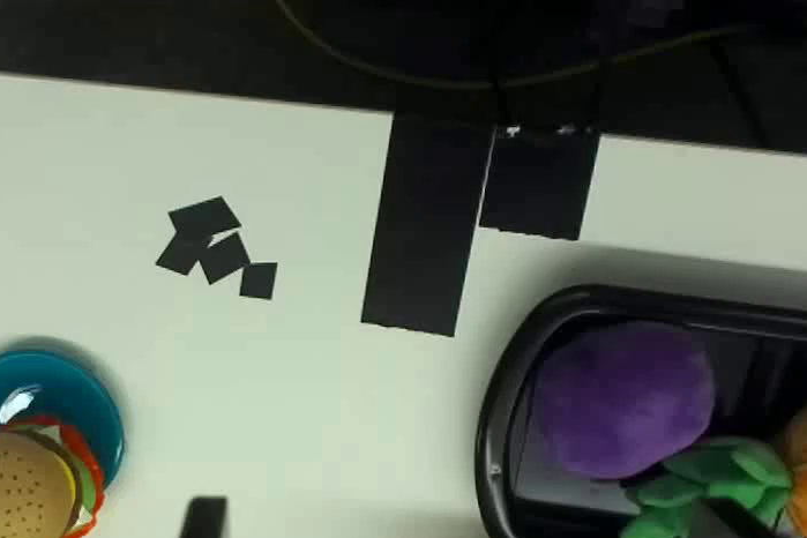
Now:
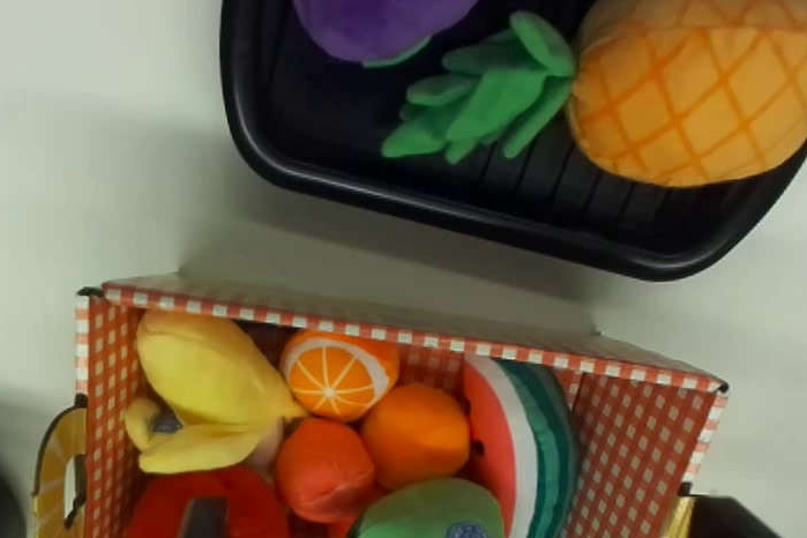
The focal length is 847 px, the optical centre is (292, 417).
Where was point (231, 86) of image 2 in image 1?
[488, 493]
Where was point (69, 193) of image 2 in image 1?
out of view
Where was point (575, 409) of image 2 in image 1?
out of view
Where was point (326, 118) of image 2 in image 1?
[561, 502]
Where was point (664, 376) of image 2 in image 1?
out of view
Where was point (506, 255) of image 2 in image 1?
out of view
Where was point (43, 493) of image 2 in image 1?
out of view
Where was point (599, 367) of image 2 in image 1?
out of view
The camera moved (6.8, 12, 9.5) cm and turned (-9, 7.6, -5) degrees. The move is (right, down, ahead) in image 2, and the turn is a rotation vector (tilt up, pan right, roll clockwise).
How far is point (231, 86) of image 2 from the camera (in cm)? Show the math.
Match in image 1: (488, 493)
Lens distortion: small
Without the rotation = (488, 493) rotated by (9, -7.6, 5) degrees = (371, 371)
Parallax in y = 371 − 86 = 285 px
Pixels from centre = 371 − 417 = -46 px
Depth = (focal length × move down − pixels from centre × move ahead) ÷ parallax = (847 × 12 − (-46) × 9.5) ÷ 285 = (10164 − (-437)) ÷ 285 = 10601 ÷ 285 = 37.2 cm
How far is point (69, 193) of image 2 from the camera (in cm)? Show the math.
Match in image 1: out of view, so can't triangulate
Depth ≈ 42.0 cm
